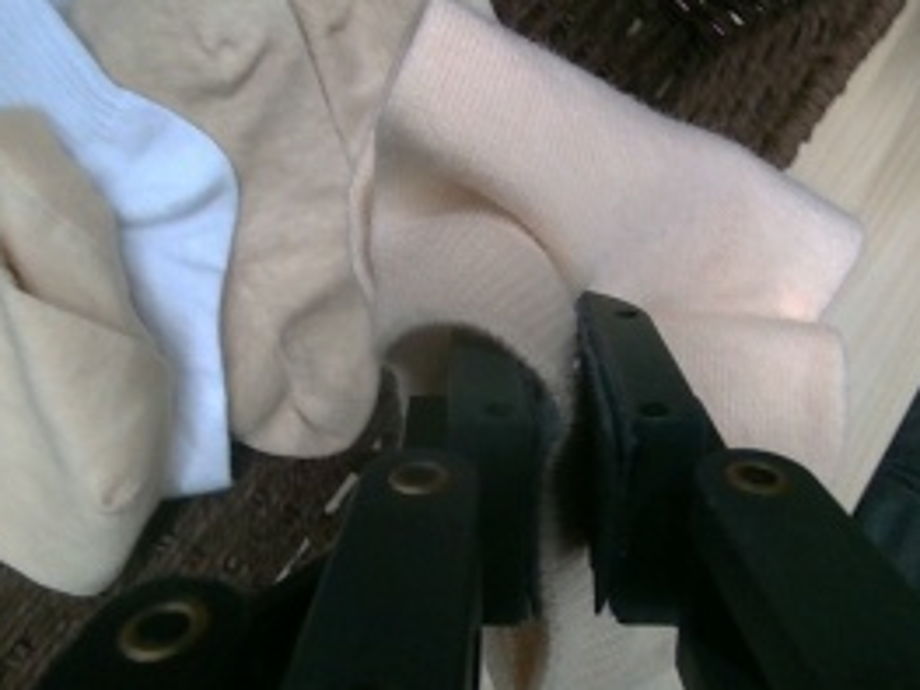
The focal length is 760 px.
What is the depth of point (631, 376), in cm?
8.6
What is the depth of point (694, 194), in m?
0.127
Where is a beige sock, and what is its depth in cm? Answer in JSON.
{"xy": [43, 362], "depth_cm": 18.5}
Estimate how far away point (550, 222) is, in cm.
11.6
